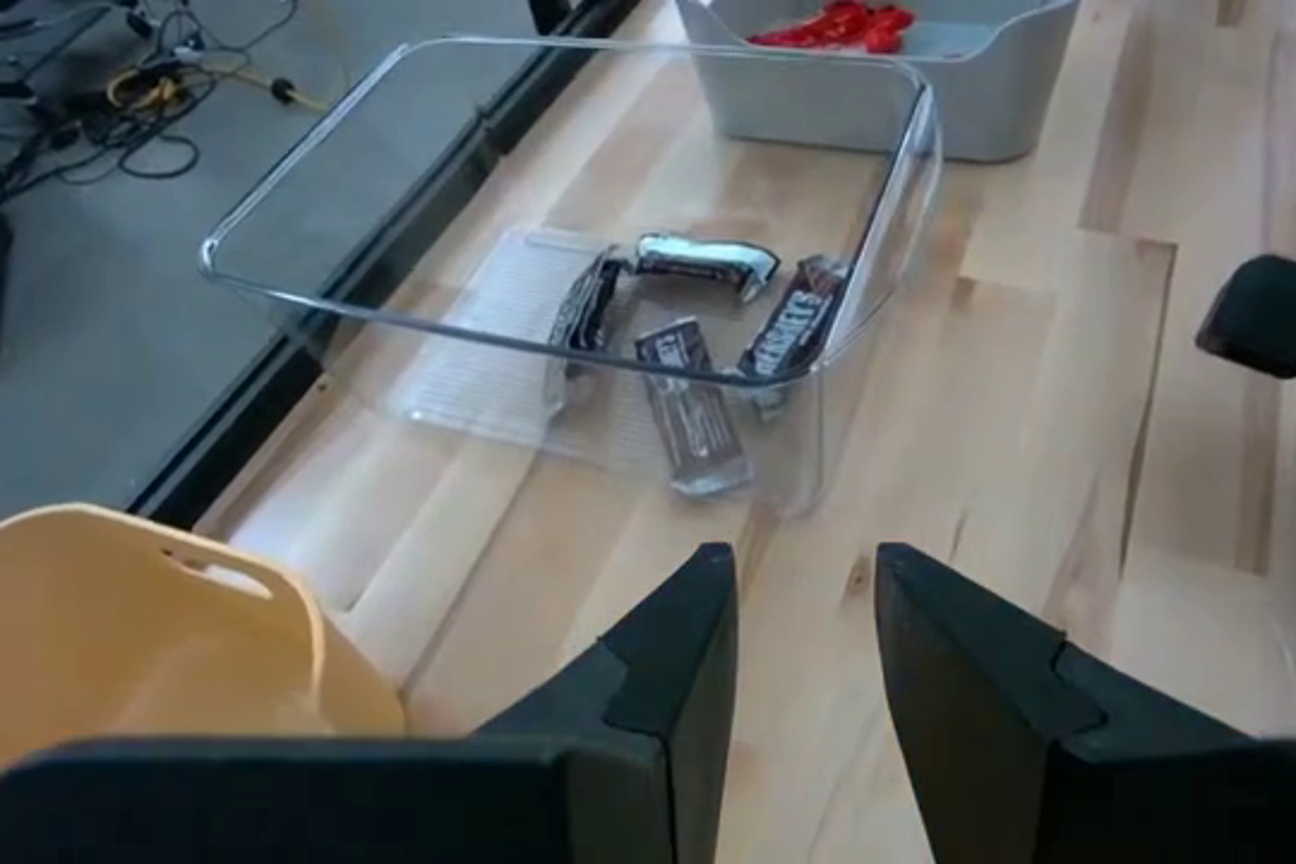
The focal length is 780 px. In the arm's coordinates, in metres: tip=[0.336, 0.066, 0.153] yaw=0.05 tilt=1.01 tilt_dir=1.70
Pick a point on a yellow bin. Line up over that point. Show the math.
Yellow bin: at (140, 634)
Going straight down, the gripper lands at: (838, 819)
Offset right in the picture ≈ -0.247 m
Offset up in the picture ≈ 0.063 m
Picture right, in the arm's axes = (cos(yaw), sin(yaw)) = (cos(0.05), sin(0.05)) = (0.999, 0.050)
Picture up, in the arm's axes = (-sin(yaw), cos(yaw)) = (-0.050, 0.999)
Move = offset right × picture right + offset up × picture up = -0.247 × (0.999, 0.050) + 0.063 × (-0.050, 0.999) = (-0.250, 0.051) m
Goal = tip + move = (0.336, 0.066) + (-0.250, 0.051) = (0.086, 0.117) m
Length of the move = √((-0.250)² + 0.051²) = 0.255 m
Already lined up (within 0.02 m)? 0.255 ≥ 0.02, so no
